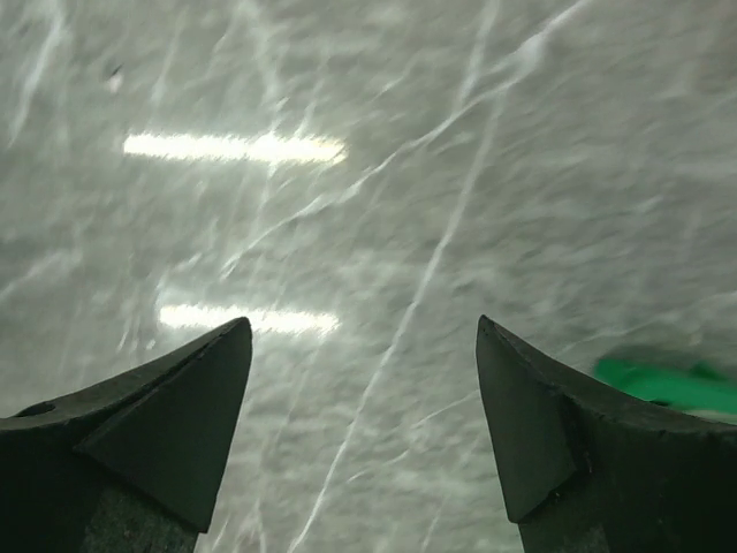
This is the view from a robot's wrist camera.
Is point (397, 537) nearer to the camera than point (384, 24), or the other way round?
point (384, 24)
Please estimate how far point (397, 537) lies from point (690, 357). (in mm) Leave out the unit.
215
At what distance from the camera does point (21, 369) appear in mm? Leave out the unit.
301
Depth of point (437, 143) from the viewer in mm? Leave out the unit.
250
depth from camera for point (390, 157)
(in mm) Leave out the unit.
254
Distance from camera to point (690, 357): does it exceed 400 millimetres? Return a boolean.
false
